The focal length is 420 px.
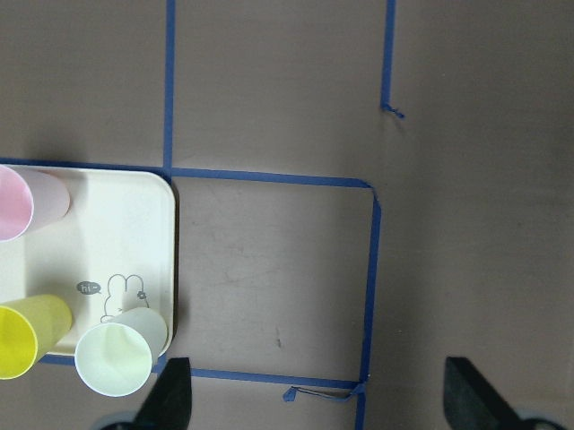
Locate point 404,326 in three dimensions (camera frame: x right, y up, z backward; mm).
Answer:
(134, -128, -483)

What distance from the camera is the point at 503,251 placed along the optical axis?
1.545ft

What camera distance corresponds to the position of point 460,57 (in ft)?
1.481

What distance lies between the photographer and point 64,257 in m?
0.488

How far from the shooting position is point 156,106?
467mm

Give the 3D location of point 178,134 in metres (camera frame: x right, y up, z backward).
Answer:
(-0.125, 0.093, -0.470)

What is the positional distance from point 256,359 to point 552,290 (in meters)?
0.349

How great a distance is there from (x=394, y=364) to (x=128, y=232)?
34.6cm

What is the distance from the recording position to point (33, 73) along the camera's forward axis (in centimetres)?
46.8

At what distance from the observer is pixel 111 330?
1.554 feet

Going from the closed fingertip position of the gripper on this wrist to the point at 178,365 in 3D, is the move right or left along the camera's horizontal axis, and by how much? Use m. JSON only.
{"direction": "left", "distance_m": 0.049}

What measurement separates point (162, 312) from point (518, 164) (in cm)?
43.9

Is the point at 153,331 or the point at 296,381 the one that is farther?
the point at 296,381

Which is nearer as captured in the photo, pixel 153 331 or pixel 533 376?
pixel 153 331

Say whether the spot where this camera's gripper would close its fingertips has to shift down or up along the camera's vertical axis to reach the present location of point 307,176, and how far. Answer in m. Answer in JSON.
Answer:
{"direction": "up", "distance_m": 0.104}

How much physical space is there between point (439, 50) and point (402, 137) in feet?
0.330

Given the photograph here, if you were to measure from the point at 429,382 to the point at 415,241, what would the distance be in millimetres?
169

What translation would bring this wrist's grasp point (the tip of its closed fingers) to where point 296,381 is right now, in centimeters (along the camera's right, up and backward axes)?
(-0.4, -13.8, -33.3)

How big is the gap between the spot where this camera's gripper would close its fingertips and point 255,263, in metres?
0.326

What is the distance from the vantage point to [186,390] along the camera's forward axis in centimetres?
13.9

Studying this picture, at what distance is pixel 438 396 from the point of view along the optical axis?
0.491 m

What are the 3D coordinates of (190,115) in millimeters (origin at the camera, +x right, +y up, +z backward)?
(-111, 114, -467)

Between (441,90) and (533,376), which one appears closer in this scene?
(441,90)

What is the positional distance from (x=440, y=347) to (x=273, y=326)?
196mm

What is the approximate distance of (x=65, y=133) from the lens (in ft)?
1.554
